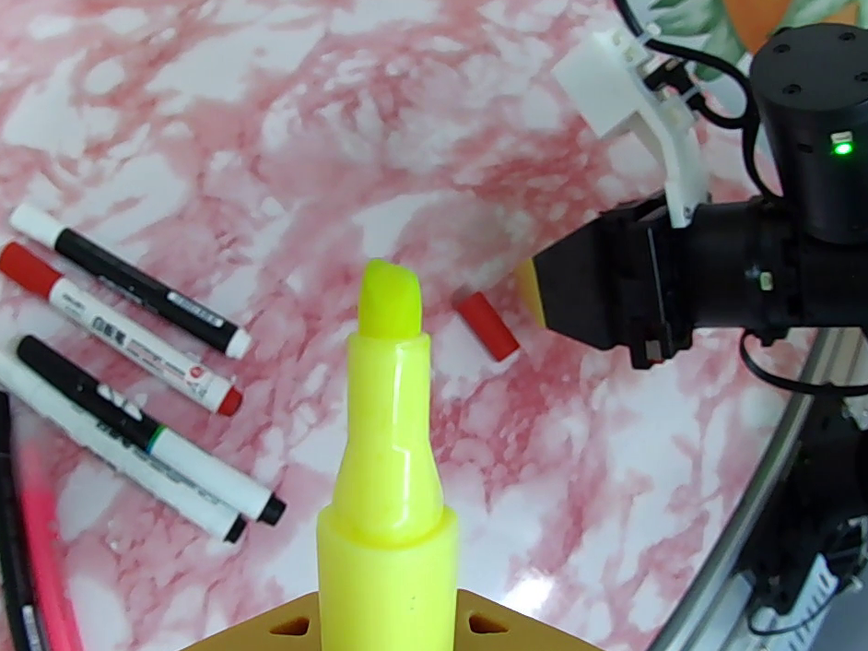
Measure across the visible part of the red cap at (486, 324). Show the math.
Actual size ≈ 3.8 cm
Endpoints: (466, 298), (509, 354)
Size in the image = sqrt((509 - 466)^2 + (354 - 298)^2) = 71 px
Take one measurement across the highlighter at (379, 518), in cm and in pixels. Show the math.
Actual size ≈ 1.4 cm
Endpoints: (318, 518), (455, 518)
Size in the image = 455 - 318 = 137 px
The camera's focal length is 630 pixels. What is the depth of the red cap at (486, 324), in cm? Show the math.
Distance = focal length * actual size / size in the image = 630 * 3.8 / 71 = 33.7 cm
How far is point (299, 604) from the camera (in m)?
0.08
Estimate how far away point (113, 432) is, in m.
0.25
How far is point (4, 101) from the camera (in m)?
0.31
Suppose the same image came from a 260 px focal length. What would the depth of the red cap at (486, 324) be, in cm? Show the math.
Distance = focal length * actual size / size in the image = 260 * 3.8 / 71 = 13.9 cm
